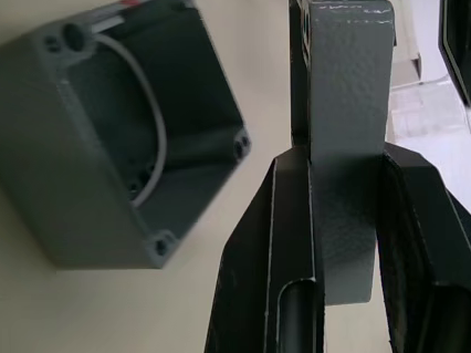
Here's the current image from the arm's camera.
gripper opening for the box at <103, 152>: 8.8 centimetres.
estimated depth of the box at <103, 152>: 11.2 centimetres.
